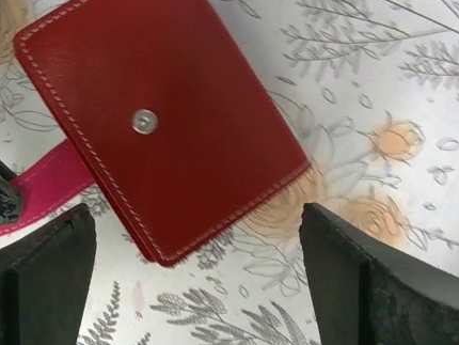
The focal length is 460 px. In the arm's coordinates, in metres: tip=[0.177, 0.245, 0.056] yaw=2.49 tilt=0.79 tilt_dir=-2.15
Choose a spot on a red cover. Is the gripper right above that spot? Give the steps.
Red cover: pixel (130, 50)
Where the gripper would land: (203, 199)
Gap right in the picture ≈ -0.026 m
Gap up in the picture ≈ 0.056 m
Picture right, in the arm's axes = (cos(yaw), sin(yaw)) = (cos(2.49), sin(2.49)) = (-0.795, 0.606)
Picture up, in the arm's axes = (-sin(yaw), cos(yaw)) = (-0.606, -0.795)
Move = gap right × picture right + gap up × picture up = -0.026 × (-0.795, 0.606) + 0.056 × (-0.606, -0.795) = (-0.013, -0.060) m
Goal = tip + move = (0.177, 0.245) + (-0.013, -0.060) = (0.164, 0.185) m
Length of the move = √((-0.013)² + (-0.060)²) = 0.061 m
Lined up (within 0.02 m)? 0.061 ≥ 0.02, so no
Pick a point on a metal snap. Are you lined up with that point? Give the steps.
Metal snap: pixel (143, 119)
Where the gripper would land: (203, 199)
Gap right in the picture ≈ -0.022 m
Gap up in the picture ≈ 0.030 m
Picture right, in the arm's axes = (cos(yaw), sin(yaw)) = (cos(2.49), sin(2.49)) = (-0.795, 0.606)
Picture up, in the arm's axes = (-sin(yaw), cos(yaw)) = (-0.606, -0.795)
Move = gap right × picture right + gap up × picture up = -0.022 × (-0.795, 0.606) + 0.030 × (-0.606, -0.795) = (-0.001, -0.037) m
Goal = tip + move = (0.177, 0.245) + (-0.001, -0.037) = (0.176, 0.208) m
Length of the move = √((-0.001)² + (-0.037)²) = 0.037 m
Lined up (within 0.02 m)? 0.037 ≥ 0.02, so no
